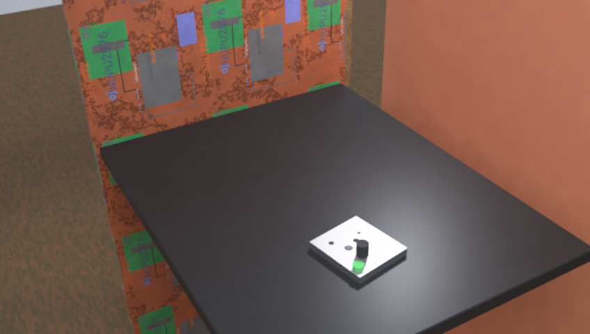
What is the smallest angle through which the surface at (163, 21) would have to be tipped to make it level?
Approximately 90°.
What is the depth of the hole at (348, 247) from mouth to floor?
Approximately 0.7 cm.
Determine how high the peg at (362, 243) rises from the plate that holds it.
Approximately 2.5 cm.
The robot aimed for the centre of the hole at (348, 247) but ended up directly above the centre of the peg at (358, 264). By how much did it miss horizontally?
Approximately 5.4 cm.
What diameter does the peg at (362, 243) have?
Approximately 2.2 cm.
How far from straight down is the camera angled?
Approximately 58°.
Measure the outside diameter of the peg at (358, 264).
Approximately 2.0 cm.
